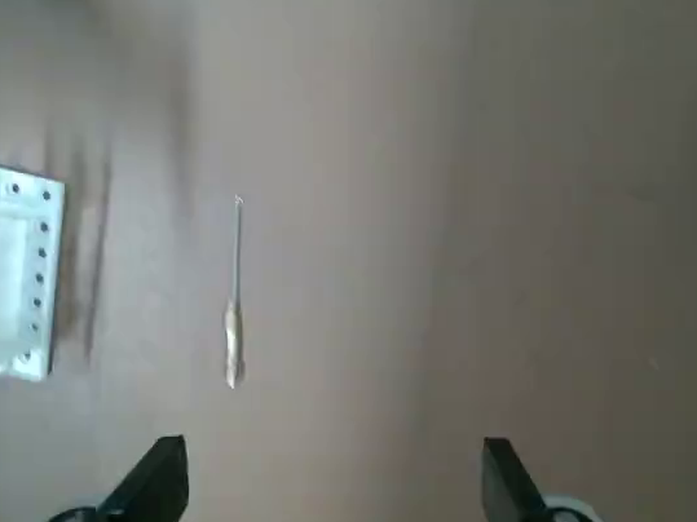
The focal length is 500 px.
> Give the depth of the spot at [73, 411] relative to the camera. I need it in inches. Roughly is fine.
22 inches.
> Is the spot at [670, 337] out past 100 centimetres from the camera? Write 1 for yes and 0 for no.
0
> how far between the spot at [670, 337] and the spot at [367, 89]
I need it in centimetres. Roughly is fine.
37 centimetres.
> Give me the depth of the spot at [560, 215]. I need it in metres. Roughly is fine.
0.45 metres.
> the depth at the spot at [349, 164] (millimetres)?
475 millimetres.
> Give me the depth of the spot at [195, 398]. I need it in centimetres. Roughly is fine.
54 centimetres.
